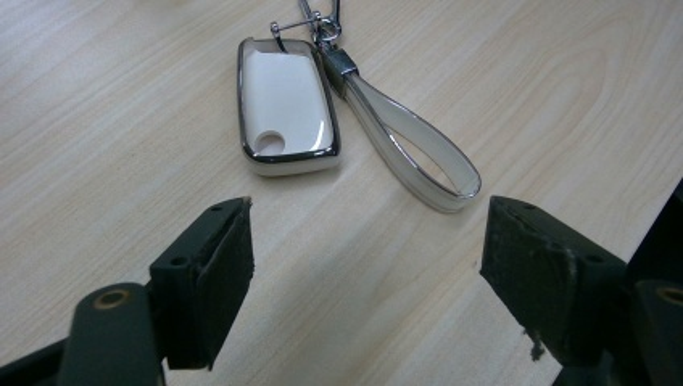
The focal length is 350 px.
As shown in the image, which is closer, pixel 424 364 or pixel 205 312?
pixel 205 312

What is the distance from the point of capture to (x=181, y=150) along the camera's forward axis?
6.09 inches

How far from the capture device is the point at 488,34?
0.605ft

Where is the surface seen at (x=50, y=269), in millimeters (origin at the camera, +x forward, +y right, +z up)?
(135, -113, -30)

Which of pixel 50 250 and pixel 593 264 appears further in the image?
pixel 50 250

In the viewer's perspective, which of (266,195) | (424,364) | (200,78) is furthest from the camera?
(200,78)

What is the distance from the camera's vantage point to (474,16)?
0.620 ft

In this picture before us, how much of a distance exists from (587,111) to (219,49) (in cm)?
18.4

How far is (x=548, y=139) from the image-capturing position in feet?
0.532

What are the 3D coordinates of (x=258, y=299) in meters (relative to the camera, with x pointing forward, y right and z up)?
(0.133, -0.032, -0.041)

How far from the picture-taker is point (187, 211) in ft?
0.475

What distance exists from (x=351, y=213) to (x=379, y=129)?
3.7 centimetres

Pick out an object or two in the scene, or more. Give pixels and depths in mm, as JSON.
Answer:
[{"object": "key fob", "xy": [285, 105], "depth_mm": 147}]

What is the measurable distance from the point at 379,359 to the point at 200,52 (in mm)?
163

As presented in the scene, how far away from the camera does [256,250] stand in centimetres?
14.0

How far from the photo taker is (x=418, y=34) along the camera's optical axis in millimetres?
183

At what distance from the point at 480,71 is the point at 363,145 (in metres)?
0.074

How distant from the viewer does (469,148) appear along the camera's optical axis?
0.522 feet
